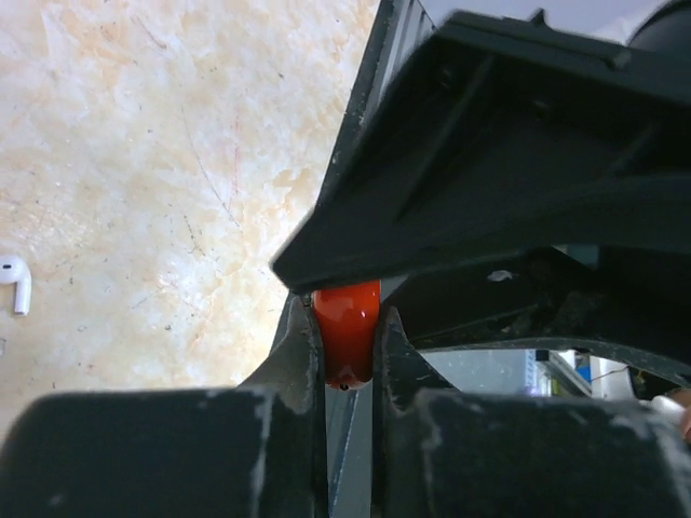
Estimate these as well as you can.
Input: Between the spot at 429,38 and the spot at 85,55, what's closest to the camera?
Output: the spot at 429,38
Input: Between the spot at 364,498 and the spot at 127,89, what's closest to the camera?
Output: the spot at 127,89
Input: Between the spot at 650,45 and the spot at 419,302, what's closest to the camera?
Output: the spot at 650,45
